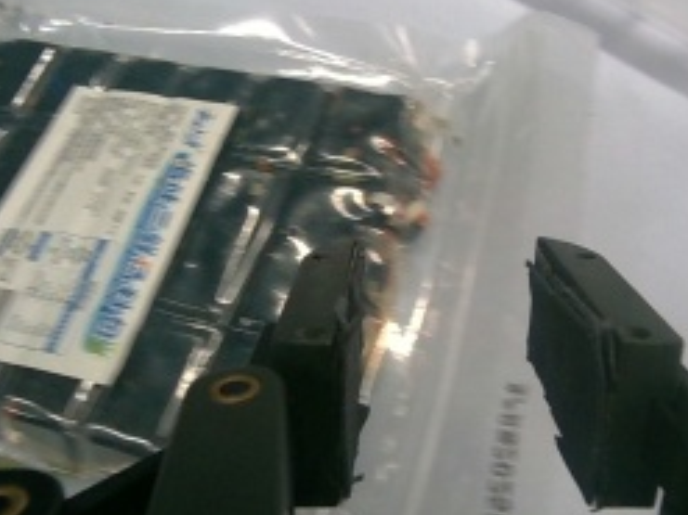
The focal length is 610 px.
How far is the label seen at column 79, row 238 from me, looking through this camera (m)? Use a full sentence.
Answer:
From the viewpoint of this photo, the label seen at column 79, row 238 is 0.182 m away.
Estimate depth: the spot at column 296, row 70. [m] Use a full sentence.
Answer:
The camera is separated from the spot at column 296, row 70 by 0.232 m.
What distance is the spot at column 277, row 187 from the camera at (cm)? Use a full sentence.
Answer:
The depth of the spot at column 277, row 187 is 18.1 cm.
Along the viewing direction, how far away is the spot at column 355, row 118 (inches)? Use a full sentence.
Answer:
From the viewpoint of this photo, the spot at column 355, row 118 is 7.5 in away.
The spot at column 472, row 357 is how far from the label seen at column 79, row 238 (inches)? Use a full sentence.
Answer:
The vector from the label seen at column 79, row 238 to the spot at column 472, row 357 has a length of 4.7 in.
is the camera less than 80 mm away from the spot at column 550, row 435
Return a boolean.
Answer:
false
